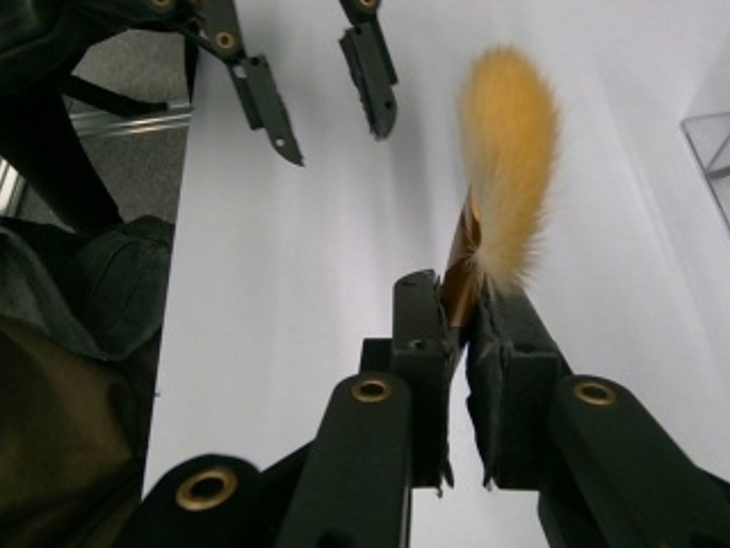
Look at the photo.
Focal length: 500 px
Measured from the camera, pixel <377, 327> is 10.3 inches away.
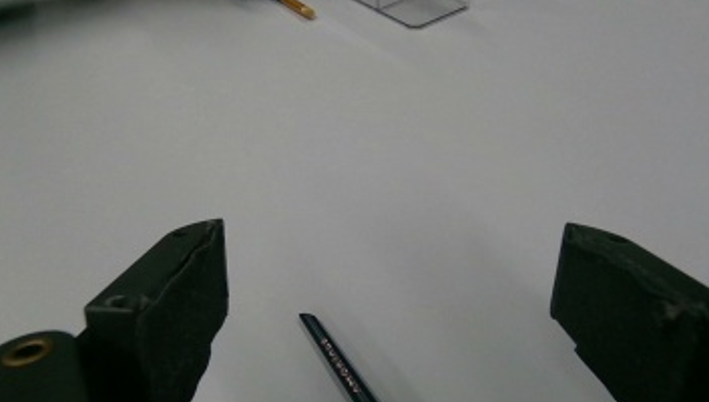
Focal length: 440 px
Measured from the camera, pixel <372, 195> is 8.2 inches away.
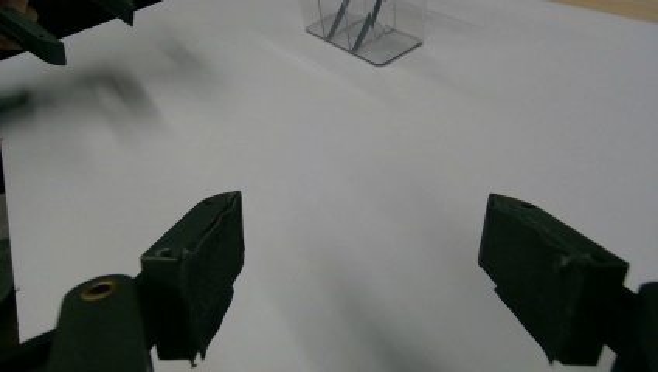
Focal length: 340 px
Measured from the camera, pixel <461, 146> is 8.9 inches away.
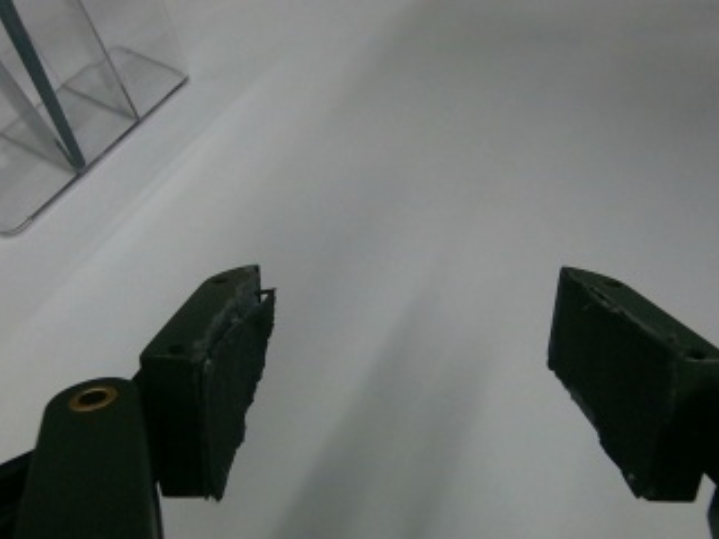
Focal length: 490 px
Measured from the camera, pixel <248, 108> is 10.3 inches away.
